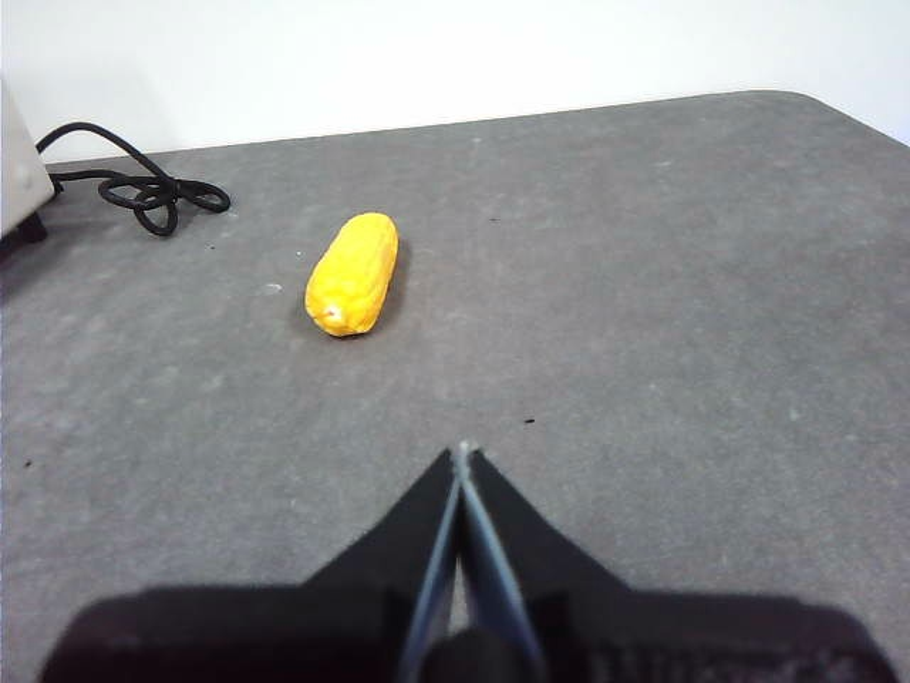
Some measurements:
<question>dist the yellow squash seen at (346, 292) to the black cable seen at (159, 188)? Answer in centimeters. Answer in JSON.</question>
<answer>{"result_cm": 27.7}</answer>
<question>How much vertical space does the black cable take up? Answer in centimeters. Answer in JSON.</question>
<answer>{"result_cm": 3.6}</answer>
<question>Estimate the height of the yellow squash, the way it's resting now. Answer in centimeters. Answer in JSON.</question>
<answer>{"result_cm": 3.7}</answer>
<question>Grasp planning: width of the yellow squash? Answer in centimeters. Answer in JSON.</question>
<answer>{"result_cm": 4.3}</answer>
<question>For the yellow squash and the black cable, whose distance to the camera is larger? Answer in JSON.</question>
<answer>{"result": "black cable"}</answer>
